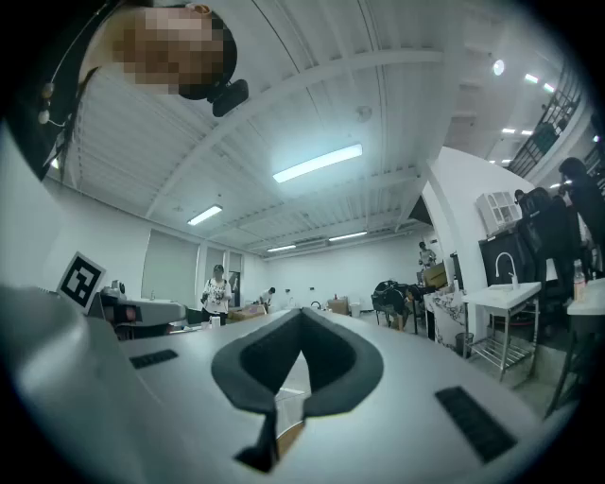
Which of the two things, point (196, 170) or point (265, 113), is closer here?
point (265, 113)

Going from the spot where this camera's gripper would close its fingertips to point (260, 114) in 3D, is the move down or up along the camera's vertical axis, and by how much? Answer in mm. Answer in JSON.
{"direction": "up", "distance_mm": 1397}

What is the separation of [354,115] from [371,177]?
47.54 inches

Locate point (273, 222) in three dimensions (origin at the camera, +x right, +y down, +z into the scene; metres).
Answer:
(-0.711, -0.445, 3.641)

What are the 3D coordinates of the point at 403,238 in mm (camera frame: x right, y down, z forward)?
(3278, -33, 3995)

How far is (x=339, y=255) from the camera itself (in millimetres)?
4672

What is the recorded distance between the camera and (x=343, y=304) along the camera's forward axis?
13.291ft

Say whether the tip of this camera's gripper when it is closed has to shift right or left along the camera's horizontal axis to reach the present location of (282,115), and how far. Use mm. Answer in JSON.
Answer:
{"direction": "left", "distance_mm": 197}

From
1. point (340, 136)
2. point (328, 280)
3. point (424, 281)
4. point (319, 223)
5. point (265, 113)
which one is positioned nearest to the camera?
point (265, 113)

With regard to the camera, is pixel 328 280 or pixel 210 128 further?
pixel 328 280

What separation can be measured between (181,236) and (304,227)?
11.345 ft

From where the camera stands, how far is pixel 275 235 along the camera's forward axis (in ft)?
14.773

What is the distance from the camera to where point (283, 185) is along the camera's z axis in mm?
2384

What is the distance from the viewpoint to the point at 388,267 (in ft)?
13.244

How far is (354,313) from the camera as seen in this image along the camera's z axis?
3963 millimetres

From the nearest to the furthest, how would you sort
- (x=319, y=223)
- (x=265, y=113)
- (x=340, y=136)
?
(x=265, y=113) < (x=340, y=136) < (x=319, y=223)

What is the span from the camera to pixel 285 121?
1.319m

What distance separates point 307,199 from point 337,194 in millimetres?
580

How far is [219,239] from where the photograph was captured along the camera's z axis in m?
4.219

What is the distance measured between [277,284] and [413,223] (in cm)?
517.6

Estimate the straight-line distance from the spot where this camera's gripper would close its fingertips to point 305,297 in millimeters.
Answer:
5077

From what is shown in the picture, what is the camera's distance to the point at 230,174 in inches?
77.60

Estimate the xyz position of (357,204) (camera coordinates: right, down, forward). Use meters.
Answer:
(1.305, -0.807, 3.091)

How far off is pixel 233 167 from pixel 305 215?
1.949m

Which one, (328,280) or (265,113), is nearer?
(265,113)

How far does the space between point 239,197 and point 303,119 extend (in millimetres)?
1794

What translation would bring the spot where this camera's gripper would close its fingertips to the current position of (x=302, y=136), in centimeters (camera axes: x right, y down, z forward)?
(3.1, -132.3, 142.0)
